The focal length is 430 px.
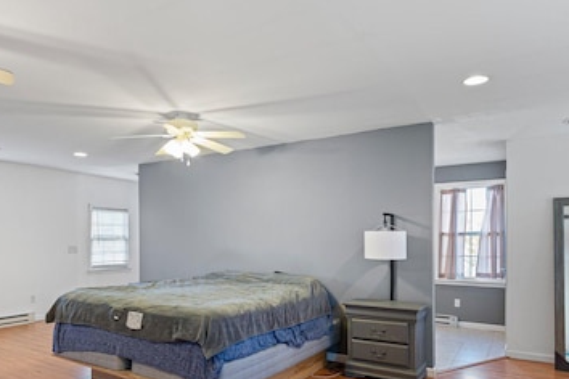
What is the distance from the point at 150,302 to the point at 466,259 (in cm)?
512

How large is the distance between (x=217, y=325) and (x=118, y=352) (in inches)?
39.6

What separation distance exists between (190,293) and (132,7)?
2498 millimetres

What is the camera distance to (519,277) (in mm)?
4885

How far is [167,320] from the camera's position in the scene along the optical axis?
307 cm

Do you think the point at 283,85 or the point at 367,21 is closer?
the point at 367,21

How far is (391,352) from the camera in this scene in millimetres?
3916

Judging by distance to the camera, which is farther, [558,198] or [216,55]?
[558,198]

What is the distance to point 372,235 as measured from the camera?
4.29 m

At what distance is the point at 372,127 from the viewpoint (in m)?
4.66

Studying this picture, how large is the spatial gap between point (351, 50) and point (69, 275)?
21.2ft

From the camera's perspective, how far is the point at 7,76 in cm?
232

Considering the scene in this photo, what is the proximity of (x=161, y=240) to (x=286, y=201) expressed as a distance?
2146 mm

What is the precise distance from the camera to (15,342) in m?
5.16

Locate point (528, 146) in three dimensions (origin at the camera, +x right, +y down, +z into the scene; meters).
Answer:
(2.70, -0.43, 5.04)

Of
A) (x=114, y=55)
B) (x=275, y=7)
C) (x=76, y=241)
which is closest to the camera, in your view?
(x=275, y=7)

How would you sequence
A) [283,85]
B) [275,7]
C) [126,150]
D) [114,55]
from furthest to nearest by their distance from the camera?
1. [126,150]
2. [283,85]
3. [114,55]
4. [275,7]

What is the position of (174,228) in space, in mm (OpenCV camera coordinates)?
(-1595, 593, 6033)

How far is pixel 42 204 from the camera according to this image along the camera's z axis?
6.83m

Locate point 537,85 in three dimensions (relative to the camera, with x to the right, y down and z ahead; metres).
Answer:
(1.88, -0.75, 3.44)

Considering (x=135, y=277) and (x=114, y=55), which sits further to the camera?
(x=135, y=277)

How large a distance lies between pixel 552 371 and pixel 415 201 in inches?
87.9

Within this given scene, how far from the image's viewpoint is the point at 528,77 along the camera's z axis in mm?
3268
